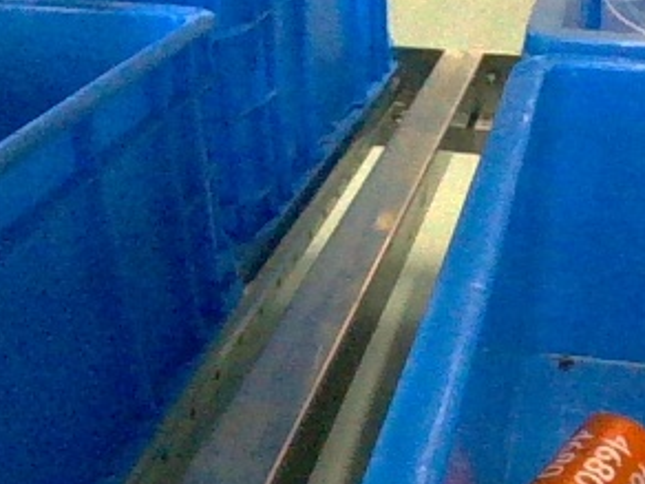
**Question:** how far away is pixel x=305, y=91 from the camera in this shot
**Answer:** 65.6 cm.

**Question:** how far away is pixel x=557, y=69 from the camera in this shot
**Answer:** 38.2 cm.

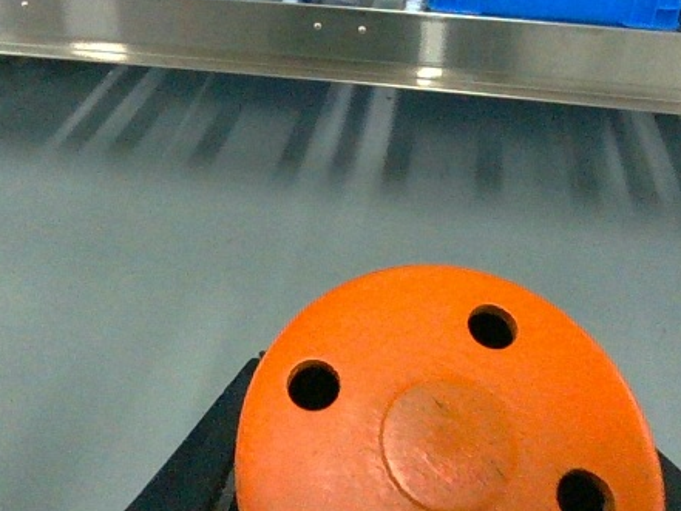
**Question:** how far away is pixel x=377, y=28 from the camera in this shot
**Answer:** 75.6 cm.

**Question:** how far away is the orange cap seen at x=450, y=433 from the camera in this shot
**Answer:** 6.7 cm.

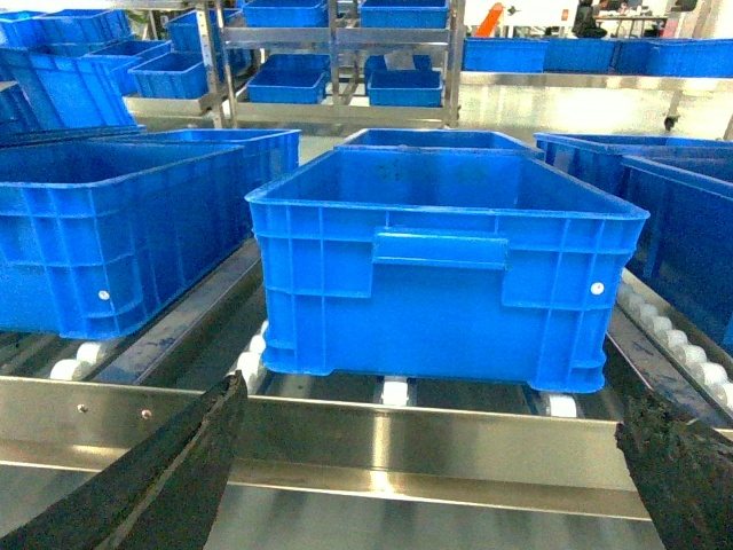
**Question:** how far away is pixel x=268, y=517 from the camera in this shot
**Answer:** 65.6 cm.

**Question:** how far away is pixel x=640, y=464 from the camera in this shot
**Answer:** 9.0 cm.

